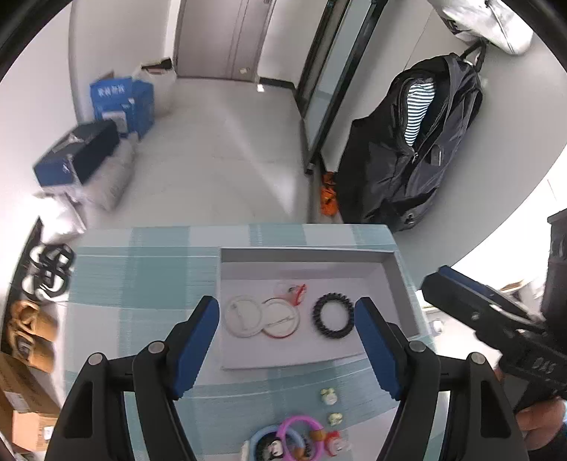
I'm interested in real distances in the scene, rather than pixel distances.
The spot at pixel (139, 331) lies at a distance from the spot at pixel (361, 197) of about 45 centimetres.
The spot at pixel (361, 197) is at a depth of 46 centimetres.
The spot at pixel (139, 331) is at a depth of 17 centimetres.
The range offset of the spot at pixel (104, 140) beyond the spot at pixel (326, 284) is 40 centimetres.
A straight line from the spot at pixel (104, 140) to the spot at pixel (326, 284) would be 96 centimetres long.
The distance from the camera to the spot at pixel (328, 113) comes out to 83 centimetres.
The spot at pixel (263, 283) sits 23 centimetres from the camera.
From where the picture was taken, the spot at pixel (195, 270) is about 23 centimetres away.
